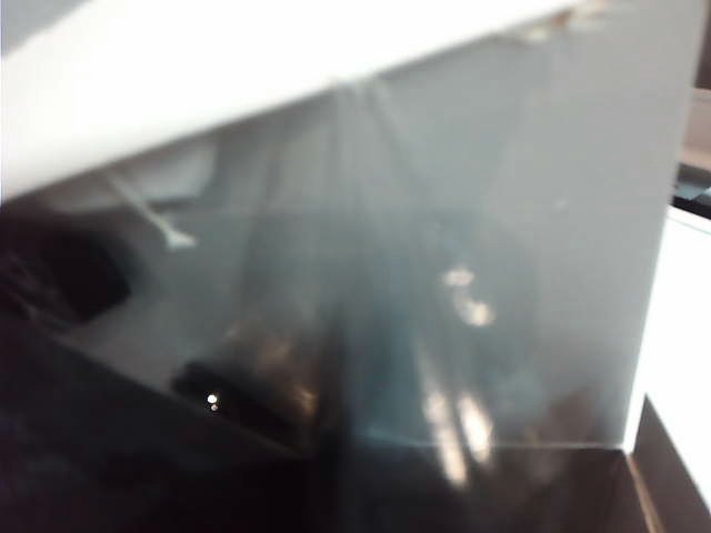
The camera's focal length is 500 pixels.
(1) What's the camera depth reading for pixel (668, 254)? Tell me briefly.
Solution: Approximately 37 cm.
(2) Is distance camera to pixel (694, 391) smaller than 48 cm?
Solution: yes
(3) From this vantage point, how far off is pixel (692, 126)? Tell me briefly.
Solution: Around 47 cm.
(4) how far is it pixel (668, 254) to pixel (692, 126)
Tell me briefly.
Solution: I get 18 cm.
